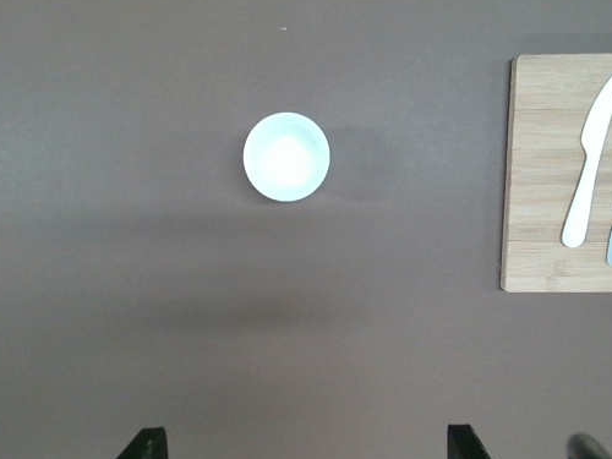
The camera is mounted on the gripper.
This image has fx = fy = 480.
- the board located at column 542, row 208 approach depth from the gripper tips (centimetres): 33.1
- Up/down (gripper camera) from the gripper's centerline to the board located at column 542, row 208: up
- lateral move to align with the board located at column 542, row 208 (centimetres; use signs: + is left): -22.4
